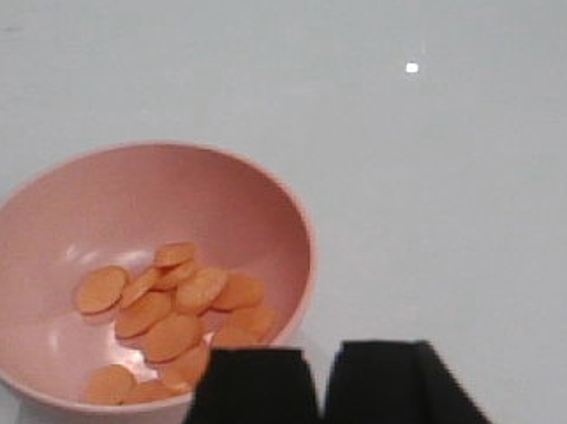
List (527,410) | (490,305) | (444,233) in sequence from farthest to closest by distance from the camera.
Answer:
(444,233) > (490,305) > (527,410)

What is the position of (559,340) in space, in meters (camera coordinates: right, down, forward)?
(0.117, 0.055, 0.367)

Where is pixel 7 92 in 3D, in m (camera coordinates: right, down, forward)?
(-0.155, -0.068, 0.491)

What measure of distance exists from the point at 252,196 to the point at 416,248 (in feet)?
0.285

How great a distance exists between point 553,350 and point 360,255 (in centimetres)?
9.4

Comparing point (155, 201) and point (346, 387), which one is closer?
point (346, 387)

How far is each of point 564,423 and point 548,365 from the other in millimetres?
27

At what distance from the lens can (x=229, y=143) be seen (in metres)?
0.456

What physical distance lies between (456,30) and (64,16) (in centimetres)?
24.5

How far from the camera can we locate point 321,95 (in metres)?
0.483

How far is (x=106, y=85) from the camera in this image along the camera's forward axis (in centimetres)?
49.4

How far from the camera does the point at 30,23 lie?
0.538 meters

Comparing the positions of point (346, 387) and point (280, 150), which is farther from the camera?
point (280, 150)

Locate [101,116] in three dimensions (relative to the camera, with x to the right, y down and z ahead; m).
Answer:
(-0.099, -0.052, 0.474)

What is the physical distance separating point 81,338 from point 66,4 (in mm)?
269

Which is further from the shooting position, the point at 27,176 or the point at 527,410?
the point at 27,176

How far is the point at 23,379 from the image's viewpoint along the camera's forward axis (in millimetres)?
329

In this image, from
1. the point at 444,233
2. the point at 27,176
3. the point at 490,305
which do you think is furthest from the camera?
the point at 27,176

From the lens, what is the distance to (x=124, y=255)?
1.260ft

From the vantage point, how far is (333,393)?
0.105m

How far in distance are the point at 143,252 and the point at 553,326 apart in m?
0.182

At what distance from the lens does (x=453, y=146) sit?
0.452 m

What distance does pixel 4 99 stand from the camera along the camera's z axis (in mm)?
487
